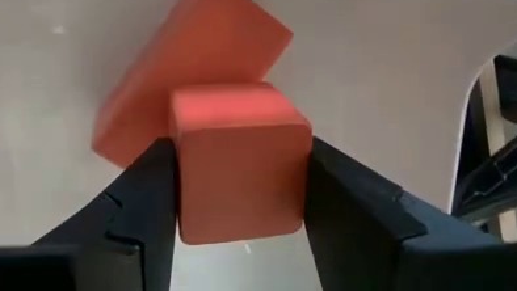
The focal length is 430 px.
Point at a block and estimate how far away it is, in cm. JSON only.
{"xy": [219, 41], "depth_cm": 10.9}
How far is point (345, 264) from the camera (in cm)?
7.6
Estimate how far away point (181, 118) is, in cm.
9.3
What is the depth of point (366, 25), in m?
0.117
